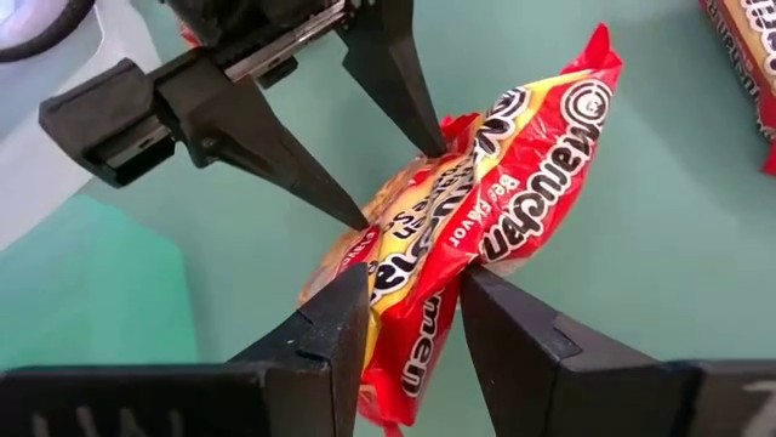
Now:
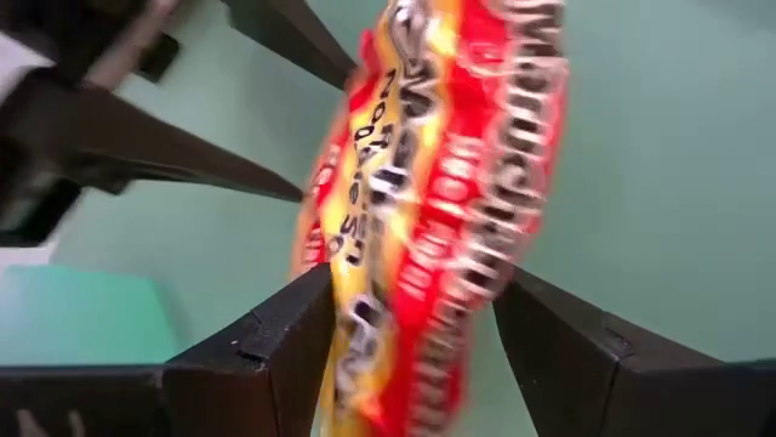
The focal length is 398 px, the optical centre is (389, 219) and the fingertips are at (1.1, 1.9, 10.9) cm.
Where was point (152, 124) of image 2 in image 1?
[275, 123]
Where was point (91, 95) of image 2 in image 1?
[242, 84]
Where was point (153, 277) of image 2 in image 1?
[183, 244]
